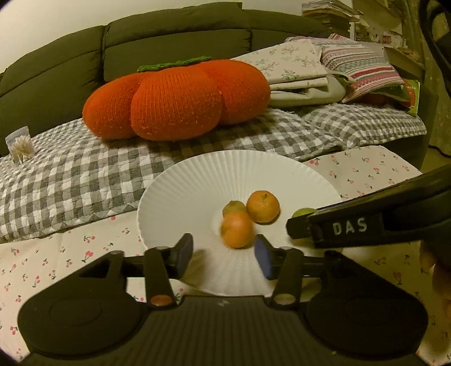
Looking at the orange at pixel 263,207, how wide is it? Answer in cm. Reply in plain English. Probably around 3.6 centimeters.
Need depth of the grey checked blanket at pixel 77,179 from the camera. Answer in cm. Reply in plain English. About 24.1 centimeters from the camera.
